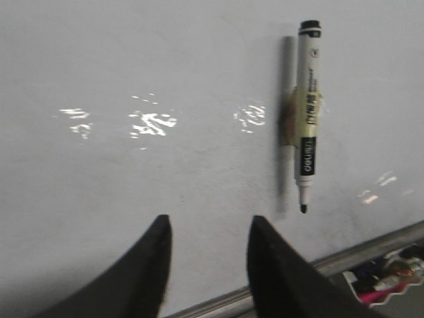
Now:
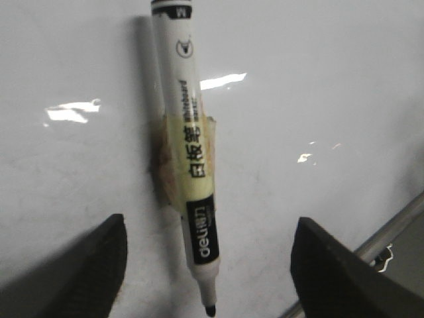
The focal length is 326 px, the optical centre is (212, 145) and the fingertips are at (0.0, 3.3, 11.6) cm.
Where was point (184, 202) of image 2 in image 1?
[300, 137]
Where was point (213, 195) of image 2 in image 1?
[316, 138]
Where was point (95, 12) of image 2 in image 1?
[266, 32]
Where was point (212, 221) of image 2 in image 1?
[314, 152]
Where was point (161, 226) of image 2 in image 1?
[279, 157]
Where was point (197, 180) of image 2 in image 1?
[310, 125]
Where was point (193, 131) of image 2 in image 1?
[311, 97]
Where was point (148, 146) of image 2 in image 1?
[279, 108]
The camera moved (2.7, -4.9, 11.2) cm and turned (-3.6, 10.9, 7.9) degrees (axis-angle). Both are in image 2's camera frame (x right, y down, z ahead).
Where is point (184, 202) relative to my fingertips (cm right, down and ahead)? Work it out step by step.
In image 1: (300, 137)
Lens distortion: small
Without the rotation = (300, 137) rotated by (3.6, -10.9, -7.9) degrees = (233, 110)
Shift in y = 110 - 202 = -92 px
Pixels from centre = 110 - 145 = -35 px
Depth = (focal length * move down - pixels from centre * move ahead) / shift = (326 * (-4.9) - (-35) * 11.2) / (-92) = (-1597.4 - (-392)) / (-92) = -1205.4 / (-92) = 13.1 cm
Right of the camera = (x - centre x) * depth / focal length = (184 - 212) * 13.1 / 326 = -1.1 cm
Down from the camera = (y - centre y) * depth / focal length = (202 - 145) * 13.1 / 326 = 2.3 cm
Offset = (right, down, depth) - fingertips = (-1.1, 2.3, 13.1) - (0.0, 3.3, 11.6) = (-1.1, -1.0, 1.5) cm
Is that point where the fingertips would close? no
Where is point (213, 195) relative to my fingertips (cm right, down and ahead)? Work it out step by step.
In image 1: (316, 138)
Lens distortion: small
Without the rotation = (316, 138) rotated by (3.6, -10.9, -7.9) degrees = (248, 109)
Shift in y = 109 - 195 = -86 px
Pixels from centre = 109 - 145 = -36 px
Depth = (focal length * move down - pixels from centre * move ahead) / shift = (326 * (-4.9) - (-36) * 11.2) / (-86) = (-1597.4 - (-403.2)) / (-86) = -1194.2 / (-86) = 13.9 cm
Right of the camera = (x - centre x) * depth / focal length = (213 - 212) * 13.9 / 326 = 0.0 cm
Down from the camera = (y - centre y) * depth / focal length = (195 - 145) * 13.9 / 326 = 2.1 cm
Offset = (right, down, depth) - fingertips = (0.0, 2.1, 13.9) - (0.0, 3.3, 11.6) = (0.0, -1.2, 2.3) cm
Is that point where the fingertips would close? no
